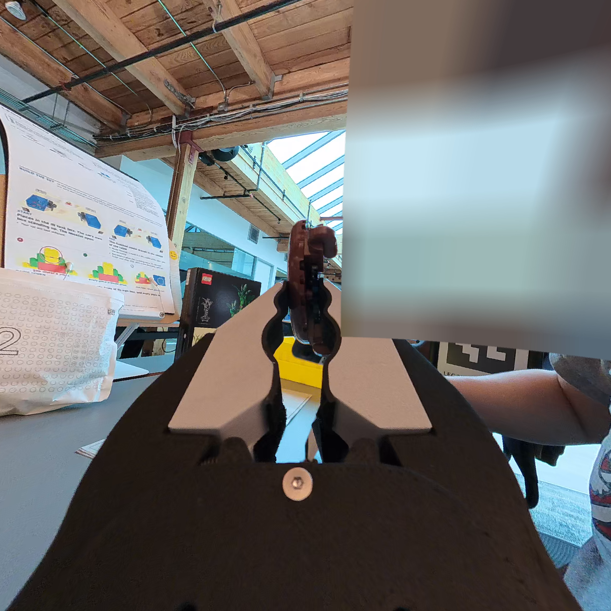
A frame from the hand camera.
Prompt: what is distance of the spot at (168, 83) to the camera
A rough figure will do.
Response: The depth is 10 ft.

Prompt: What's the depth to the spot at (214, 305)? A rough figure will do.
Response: Approximately 2 ft.

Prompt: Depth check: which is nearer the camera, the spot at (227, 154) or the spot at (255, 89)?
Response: Pretty sure it's the spot at (255, 89).

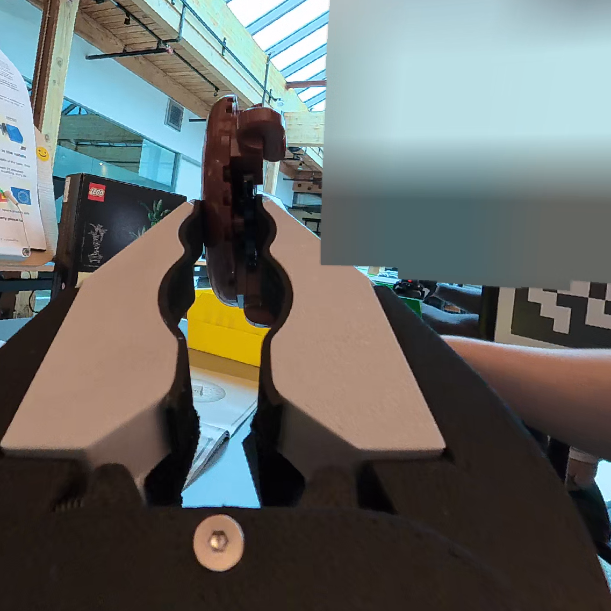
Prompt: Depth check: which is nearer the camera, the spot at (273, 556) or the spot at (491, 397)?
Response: Pretty sure it's the spot at (273, 556).

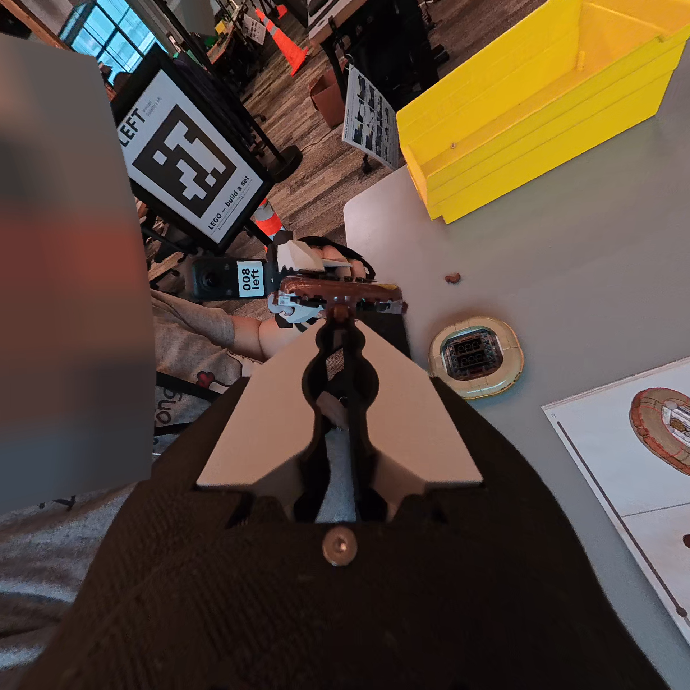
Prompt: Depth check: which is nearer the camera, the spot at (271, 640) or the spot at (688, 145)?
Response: Pretty sure it's the spot at (271, 640).

